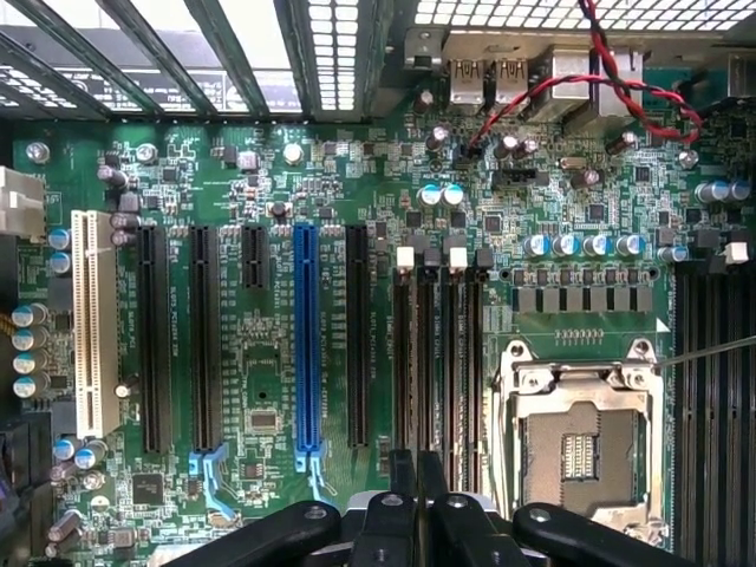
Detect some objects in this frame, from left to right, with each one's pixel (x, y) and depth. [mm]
cylindrical capacitor: [24, 315], 177 mm
cylindrical capacitor: [25, 339], 177 mm
cylindrical capacitor: [26, 363], 177 mm
cylindrical capacitor: [27, 386], 177 mm
cylindrical capacitor: [58, 239], 178 mm
cylindrical capacitor: [91, 454], 180 mm
white PCI slot: [93, 255], 172 mm
cylindrical capacitor: [109, 175], 176 mm
black memory slot: [154, 346], 185 mm
black memory slot: [203, 266], 185 mm
blue expansion slot: [307, 352], 186 mm
black expansion slot: [358, 369], 190 mm
cylindrical capacitor: [451, 195], 187 mm
cylindrical capacitor: [536, 246], 191 mm
cylindrical capacitor: [567, 245], 191 mm
cylindrical capacitor: [584, 178], 188 mm
cylindrical capacitor: [593, 246], 192 mm
cylindrical capacitor: [625, 141], 188 mm
cylindrical capacitor: [673, 254], 195 mm
cylindrical capacitor: [711, 191], 195 mm

